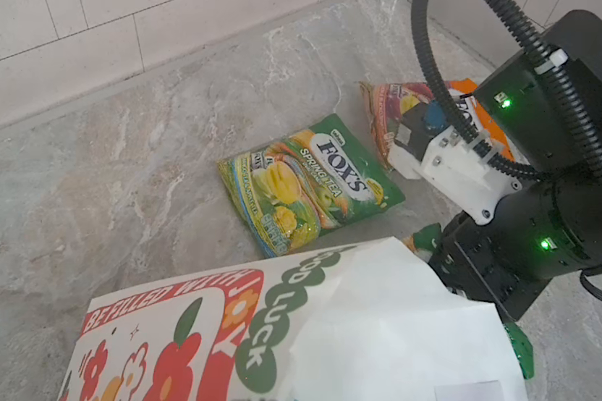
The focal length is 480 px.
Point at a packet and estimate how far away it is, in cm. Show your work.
Pixel: (310, 183)
Endpoints: (239, 213), (368, 156)
Span in the image = √((368 - 239)² + (213 - 156)²) = 141 px
Actual span ≈ 16.2 cm
Distance from the camera = focal length × actual span / span in the image = 480 × 16.2 / 141 = 55.1 cm
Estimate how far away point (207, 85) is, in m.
0.644
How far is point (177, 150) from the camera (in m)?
0.577
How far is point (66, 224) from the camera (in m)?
0.512
